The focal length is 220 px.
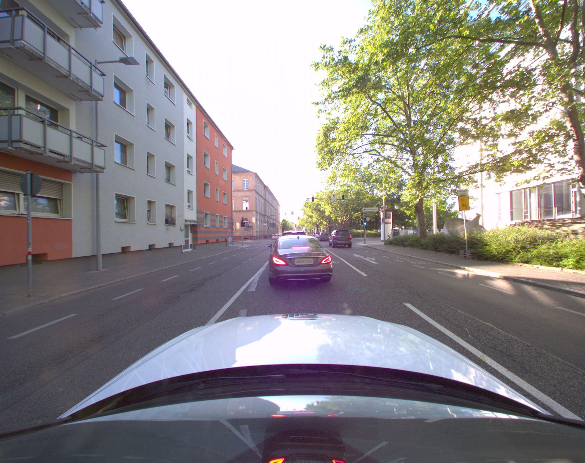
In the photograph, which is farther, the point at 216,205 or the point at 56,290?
the point at 216,205

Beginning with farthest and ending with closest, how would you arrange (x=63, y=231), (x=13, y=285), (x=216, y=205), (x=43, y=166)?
1. (x=216, y=205)
2. (x=63, y=231)
3. (x=43, y=166)
4. (x=13, y=285)

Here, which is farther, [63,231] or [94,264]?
[94,264]

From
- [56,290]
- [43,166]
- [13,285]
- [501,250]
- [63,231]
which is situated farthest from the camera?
[501,250]

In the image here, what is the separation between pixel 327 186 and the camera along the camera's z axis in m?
50.0

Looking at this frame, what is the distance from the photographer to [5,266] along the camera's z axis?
6.64 metres

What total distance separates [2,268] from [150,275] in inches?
146

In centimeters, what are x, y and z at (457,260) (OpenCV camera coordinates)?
(817, 139, 1071)

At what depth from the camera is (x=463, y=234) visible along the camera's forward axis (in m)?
12.0

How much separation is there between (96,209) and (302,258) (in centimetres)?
934

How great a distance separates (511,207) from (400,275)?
79.7 ft

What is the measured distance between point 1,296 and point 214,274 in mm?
5268

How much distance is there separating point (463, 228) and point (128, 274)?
1760cm

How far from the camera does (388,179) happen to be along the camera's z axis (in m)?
19.8

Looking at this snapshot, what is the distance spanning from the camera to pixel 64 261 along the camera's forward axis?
8275 mm

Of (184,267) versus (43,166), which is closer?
(43,166)

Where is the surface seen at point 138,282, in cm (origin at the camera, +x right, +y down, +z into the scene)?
(-524, 171, 758)

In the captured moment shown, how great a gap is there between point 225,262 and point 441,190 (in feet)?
61.7

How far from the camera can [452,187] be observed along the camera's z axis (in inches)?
662

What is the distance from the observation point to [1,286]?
6.51m

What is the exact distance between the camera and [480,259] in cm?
1031

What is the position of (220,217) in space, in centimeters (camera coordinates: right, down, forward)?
(-780, -147, 2378)

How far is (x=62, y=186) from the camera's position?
8.34m
